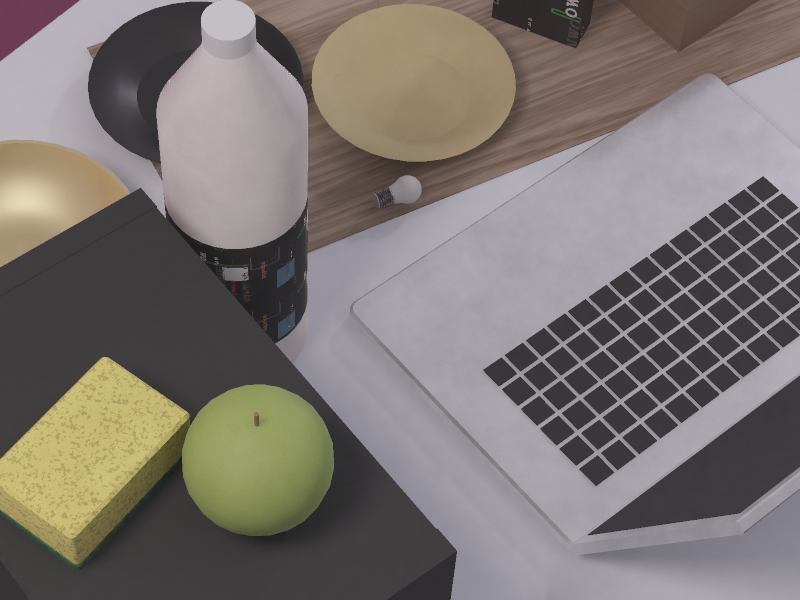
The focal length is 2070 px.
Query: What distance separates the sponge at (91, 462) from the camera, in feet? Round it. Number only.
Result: 3
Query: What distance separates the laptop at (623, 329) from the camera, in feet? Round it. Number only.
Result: 5
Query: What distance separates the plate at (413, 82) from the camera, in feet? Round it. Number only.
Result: 5
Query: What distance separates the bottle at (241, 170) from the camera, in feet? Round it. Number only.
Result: 4
